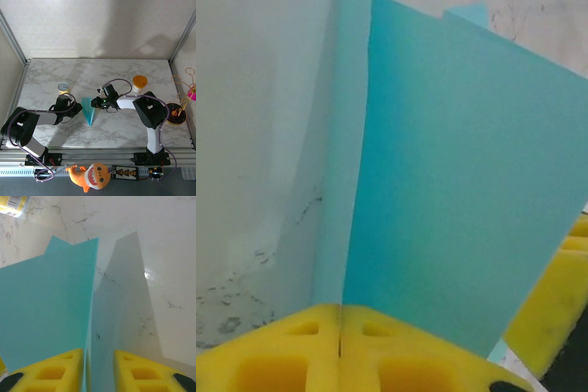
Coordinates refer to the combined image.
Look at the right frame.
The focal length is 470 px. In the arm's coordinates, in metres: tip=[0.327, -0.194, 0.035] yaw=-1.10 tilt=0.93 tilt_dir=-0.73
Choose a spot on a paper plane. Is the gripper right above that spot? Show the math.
Paper plane: pixel (468, 177)
Spot straight below the gripper: (257, 294)
Gap right in the image ≈ 0.031 m
Gap up in the image ≈ 0.029 m
Image right, in the arm's axes = (cos(yaw), sin(yaw)) = (cos(-1.10), sin(-1.10)) = (0.454, -0.891)
Image up, in the arm's axes = (-sin(yaw), cos(yaw)) = (0.891, 0.454)
Move = gap right · image right + gap up · image up = 0.031 · (0.454, -0.891) + 0.029 · (0.891, 0.454) = (0.040, -0.014) m
New position = tip + move = (0.327, -0.194) + (0.040, -0.014) = (0.367, -0.208) m
Distance to move = √(0.040² + (-0.014)²) = 0.042 m
Lined up (within 0.02 m)? 0.042 ≥ 0.02, so no
